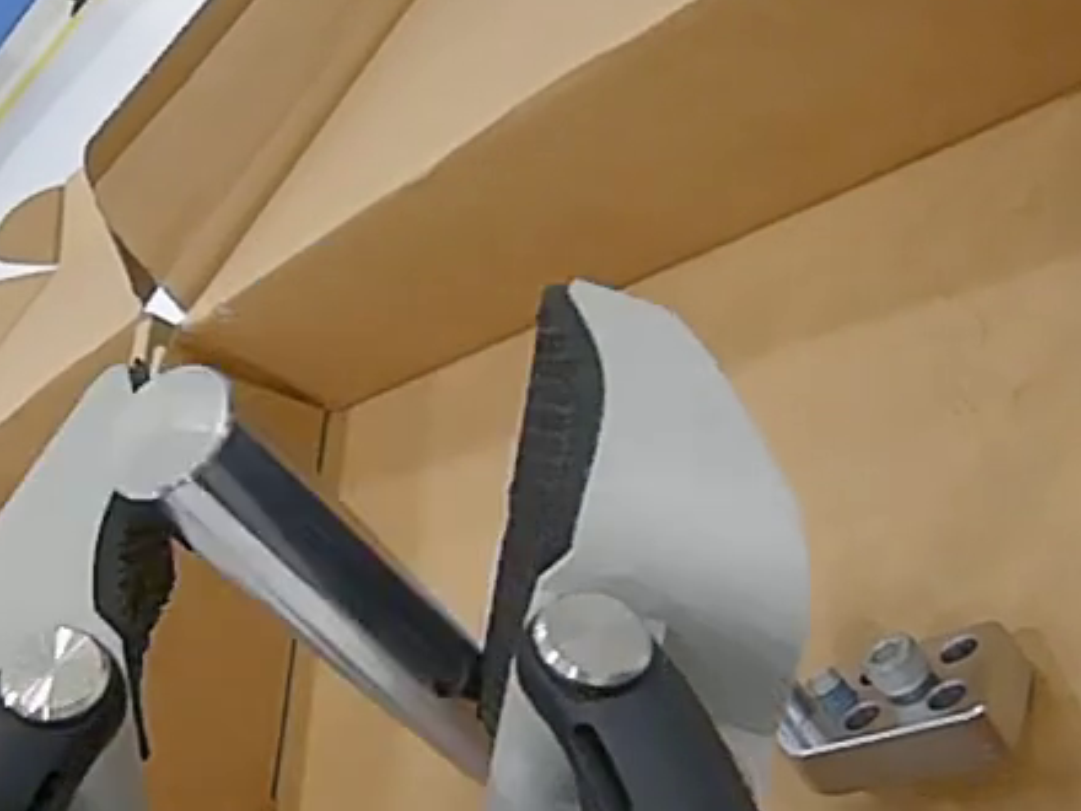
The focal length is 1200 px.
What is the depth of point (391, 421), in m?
0.382
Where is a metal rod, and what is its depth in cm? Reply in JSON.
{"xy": [320, 581], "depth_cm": 11.3}
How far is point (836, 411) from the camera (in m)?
0.247
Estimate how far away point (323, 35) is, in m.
0.409
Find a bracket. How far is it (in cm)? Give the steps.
Pixel: (910, 704)
Endpoints: (899, 634), (918, 785)
Span in pixels = √((918 − 899)² + (785 − 634)²) = 152 px
Actual span ≈ 2.5 cm
Depth = focal length × actual span ÷ span in pixels = 1200 × 2.5 ÷ 152 = 19.7 cm
